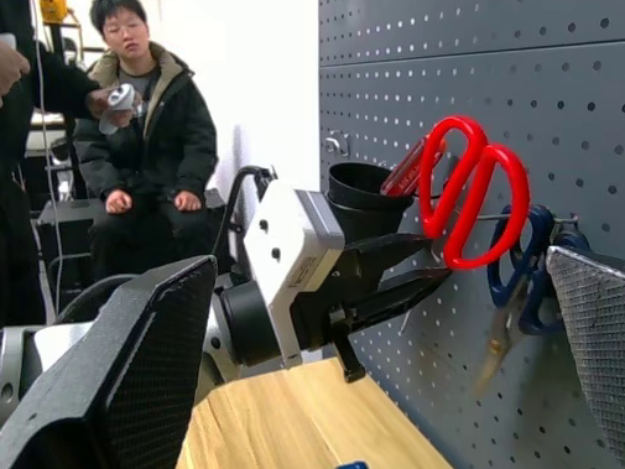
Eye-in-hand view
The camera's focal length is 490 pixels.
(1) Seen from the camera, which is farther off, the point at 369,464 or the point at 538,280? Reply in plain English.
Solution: Between the point at 369,464 and the point at 538,280, the more distant from the lens is the point at 369,464.
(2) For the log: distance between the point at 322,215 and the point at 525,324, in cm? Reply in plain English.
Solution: The segment joining the point at 322,215 and the point at 525,324 has a length of 16.6 centimeters.
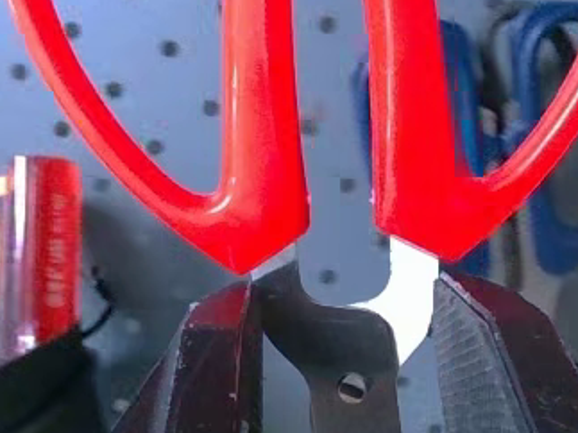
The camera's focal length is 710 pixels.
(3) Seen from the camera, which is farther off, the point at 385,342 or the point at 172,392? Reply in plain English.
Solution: Between the point at 385,342 and the point at 172,392, the more distant from the lens is the point at 385,342.
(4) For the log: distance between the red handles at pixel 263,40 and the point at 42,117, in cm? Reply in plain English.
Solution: The segment joining the red handles at pixel 263,40 and the point at 42,117 has a length of 18.6 centimeters.
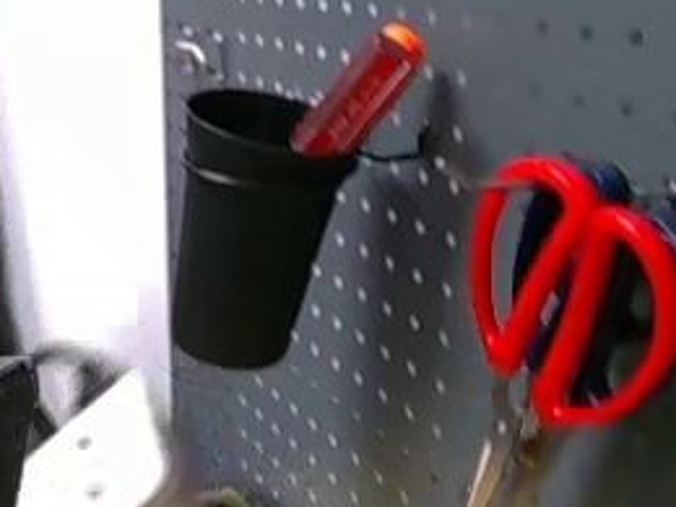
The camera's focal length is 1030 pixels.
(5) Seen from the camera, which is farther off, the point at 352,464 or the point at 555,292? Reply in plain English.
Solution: Between the point at 352,464 and the point at 555,292, the more distant from the lens is the point at 352,464.
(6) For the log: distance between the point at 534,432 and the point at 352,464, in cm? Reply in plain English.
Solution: The segment joining the point at 534,432 and the point at 352,464 has a length of 21.4 centimeters.
